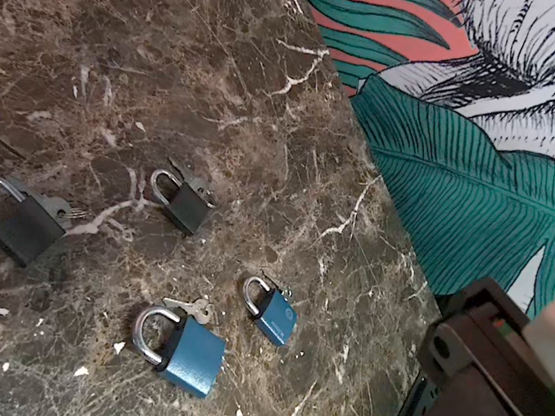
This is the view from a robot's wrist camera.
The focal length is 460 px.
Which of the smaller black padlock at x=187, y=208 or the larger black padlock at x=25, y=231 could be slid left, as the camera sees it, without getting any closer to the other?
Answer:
the larger black padlock
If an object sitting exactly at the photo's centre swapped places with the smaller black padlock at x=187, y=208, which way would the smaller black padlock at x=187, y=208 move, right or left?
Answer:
right
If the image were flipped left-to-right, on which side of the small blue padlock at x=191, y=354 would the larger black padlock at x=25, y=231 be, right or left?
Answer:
right
